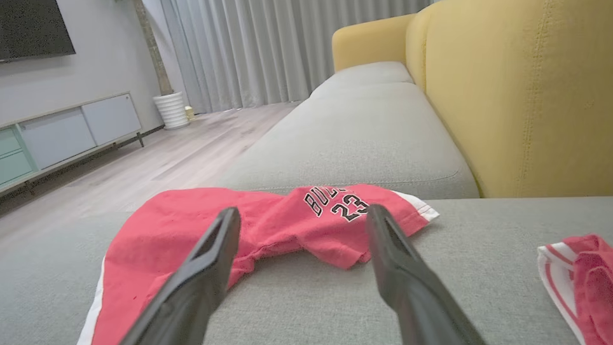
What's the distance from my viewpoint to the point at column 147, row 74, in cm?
I'd say 344.1 centimeters.

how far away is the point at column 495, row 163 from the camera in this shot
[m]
0.541 meters, roughly.

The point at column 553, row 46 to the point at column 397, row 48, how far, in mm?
Straight line: 2409 millimeters.

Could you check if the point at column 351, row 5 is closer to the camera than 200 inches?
yes

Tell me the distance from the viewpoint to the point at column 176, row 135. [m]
Close to 3.118 meters.

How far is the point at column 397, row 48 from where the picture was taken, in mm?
Depth: 2624 millimeters.

